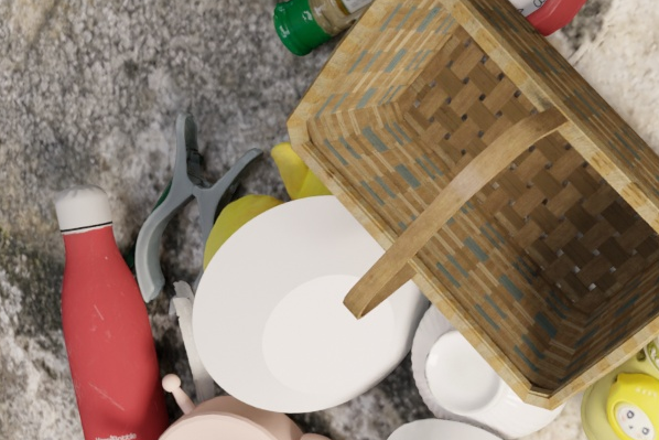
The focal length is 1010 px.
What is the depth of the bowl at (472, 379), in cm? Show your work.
Opposite edges: (418, 324), (548, 425)
Real size ≈ 11.3 cm
Size in the image = √((548 - 418)² + (425 - 324)²) = 165 px
Distance = focal length · real size / size in the image = 1010 · 11.3 / 165 = 69.2 cm
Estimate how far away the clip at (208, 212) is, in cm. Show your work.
Opposite edges: (188, 115), (147, 303)
Real size ≈ 15.6 cm
Size in the image = √((188 - 147)² + (303 - 115)²) = 192 px
Distance = focal length · real size / size in the image = 1010 · 15.6 / 192 = 82.1 cm
